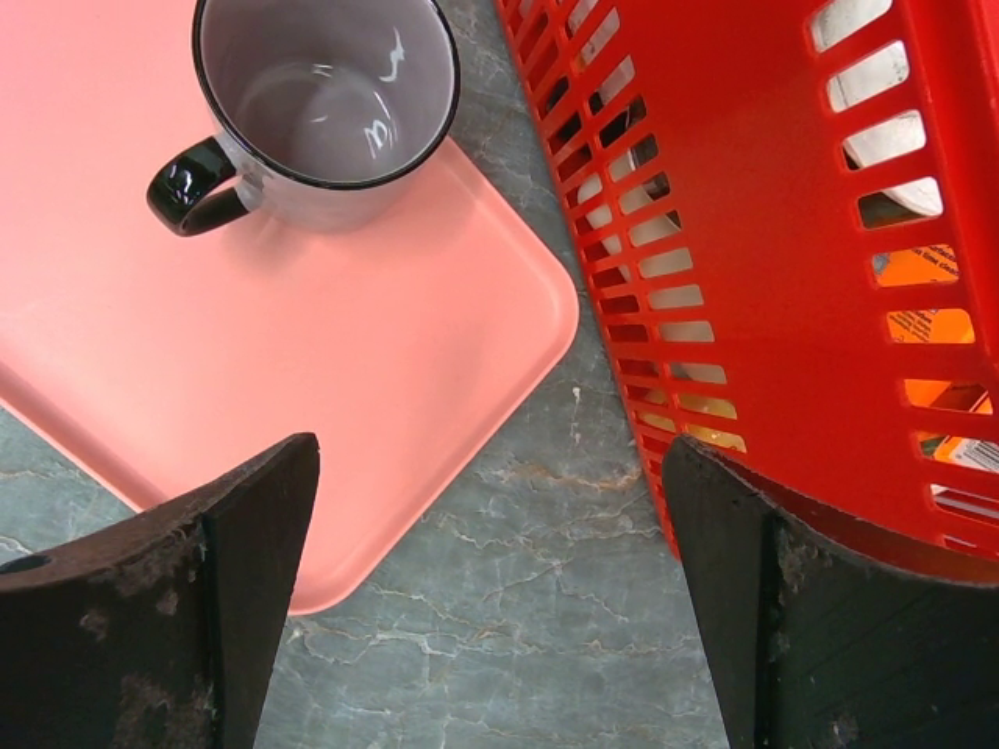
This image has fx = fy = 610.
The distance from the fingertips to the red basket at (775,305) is 11 centimeters.
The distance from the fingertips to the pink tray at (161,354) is 19 centimeters.
